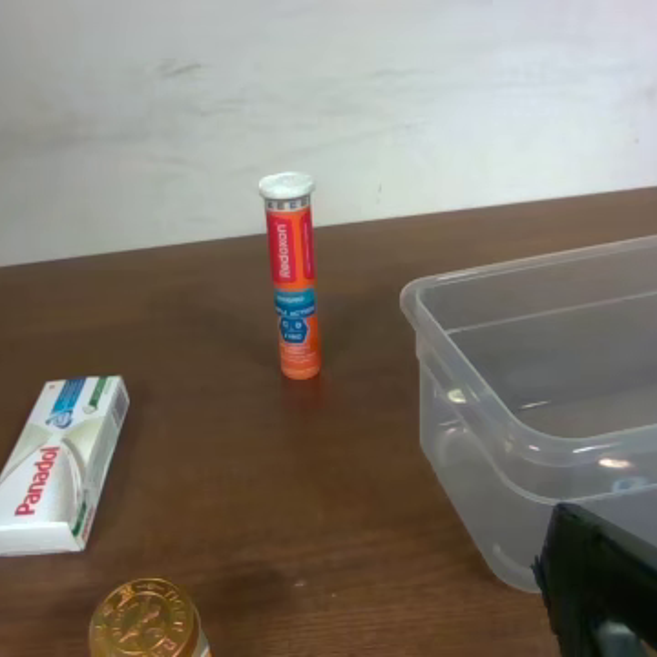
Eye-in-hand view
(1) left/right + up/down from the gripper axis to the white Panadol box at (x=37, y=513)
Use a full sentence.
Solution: To center the white Panadol box at (x=37, y=513) on the tool axis, the gripper moves 11.1 centimeters left and 14.0 centimeters down.
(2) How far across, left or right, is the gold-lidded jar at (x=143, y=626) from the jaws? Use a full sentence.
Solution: The side-to-side move that centers the gripper on the gold-lidded jar at (x=143, y=626) is 4.1 centimeters left.
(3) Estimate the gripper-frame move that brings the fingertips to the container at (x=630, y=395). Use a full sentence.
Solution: In the gripper's own frame, the offset from the fingertips to the container at (x=630, y=395) is 22.0 centimeters right, 11.6 centimeters down and 22.7 centimeters forward.
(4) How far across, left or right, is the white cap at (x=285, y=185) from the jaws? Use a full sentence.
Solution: The side-to-side move that centers the gripper on the white cap at (x=285, y=185) is 1.4 centimeters right.
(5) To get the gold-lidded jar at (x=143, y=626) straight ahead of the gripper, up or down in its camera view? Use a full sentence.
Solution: As shown by the wrist cam, the gripper reaches the gold-lidded jar at (x=143, y=626) in aim by moving down.
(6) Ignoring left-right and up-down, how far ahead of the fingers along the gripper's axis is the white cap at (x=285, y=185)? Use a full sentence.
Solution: For the fingertips to be even with the white cap at (x=285, y=185), the arm must advance 27.0 centimeters.
